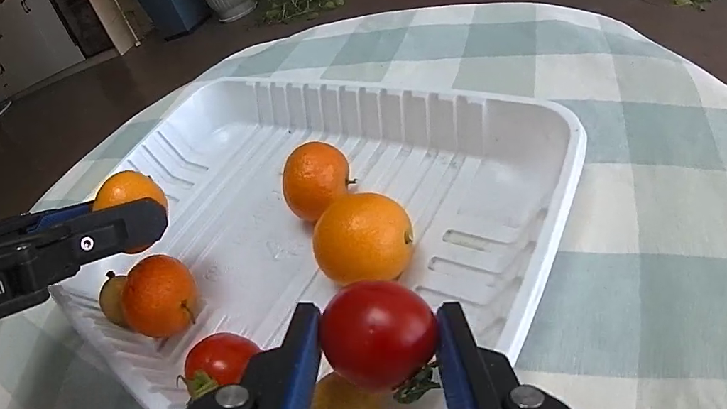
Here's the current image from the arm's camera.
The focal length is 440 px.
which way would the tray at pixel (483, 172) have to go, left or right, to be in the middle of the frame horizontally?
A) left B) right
A) left
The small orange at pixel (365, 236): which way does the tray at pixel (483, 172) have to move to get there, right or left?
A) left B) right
A) left
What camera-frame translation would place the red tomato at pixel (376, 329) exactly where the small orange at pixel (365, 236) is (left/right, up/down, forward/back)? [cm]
left: 0.4 centimeters, up: 1.9 centimeters, forward: 5.7 centimeters
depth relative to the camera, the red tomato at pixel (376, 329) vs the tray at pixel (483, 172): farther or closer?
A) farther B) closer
B) closer
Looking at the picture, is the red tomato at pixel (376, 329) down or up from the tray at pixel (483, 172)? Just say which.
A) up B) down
B) down
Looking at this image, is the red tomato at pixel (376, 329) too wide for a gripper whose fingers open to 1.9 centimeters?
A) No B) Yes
B) Yes
